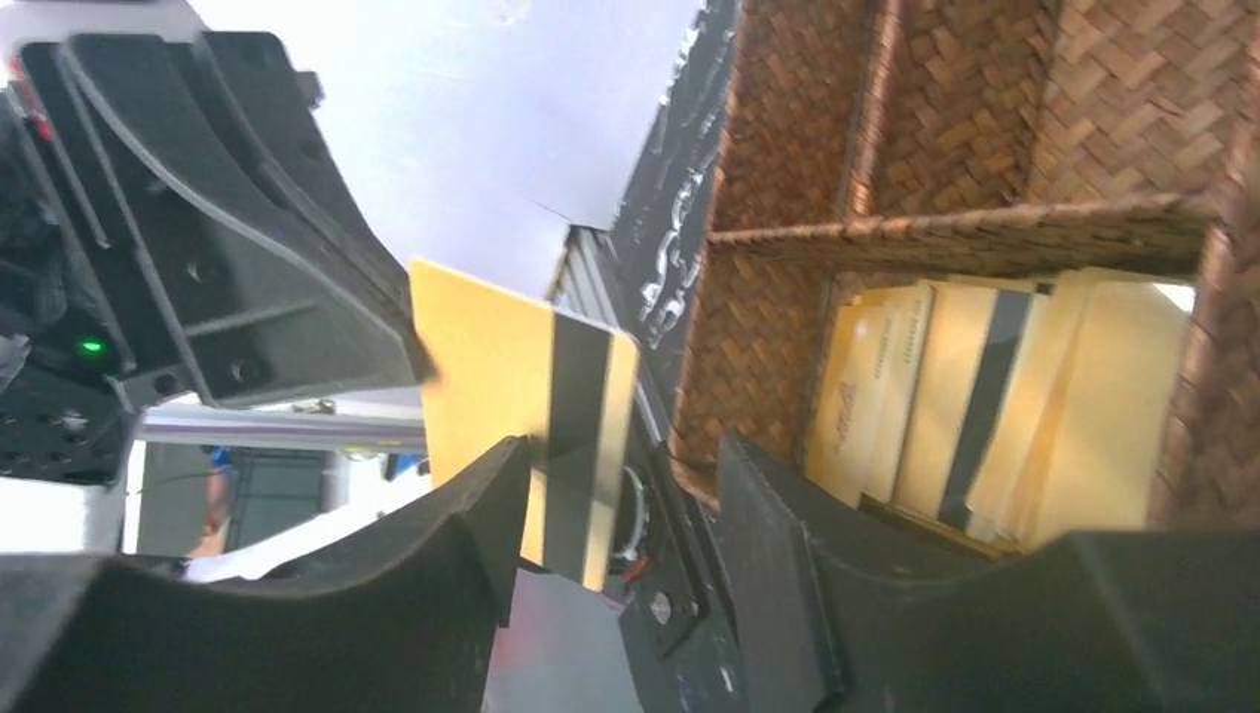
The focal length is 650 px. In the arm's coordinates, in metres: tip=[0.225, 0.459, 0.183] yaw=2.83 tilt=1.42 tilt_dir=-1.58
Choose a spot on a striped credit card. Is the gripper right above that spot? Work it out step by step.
Striped credit card: pixel (535, 367)
Spot straight below the gripper: (597, 439)
Gap right in the picture ≈ 0.009 m (measured in the arm's xy plane; from this camera angle, the point appears left of the landing spot)
Gap up in the picture ≈ 0.011 m
Picture right, in the arm's axes = (cos(yaw), sin(yaw)) = (cos(2.83), sin(2.83)) = (-0.952, 0.307)
Picture up, in the arm's axes = (-sin(yaw), cos(yaw)) = (-0.307, -0.952)
Move = gap right × picture right + gap up × picture up = 0.009 × (-0.952, 0.307) + 0.011 × (-0.307, -0.952) = (-0.012, -0.008) m
Goal = tip + move = (0.225, 0.459) + (-0.012, -0.008) = (0.213, 0.451) m
Distance to move = √((-0.012)² + (-0.008)²) = 0.014 m
Lined up (within 0.02 m)? 0.014 < 0.02, so yes
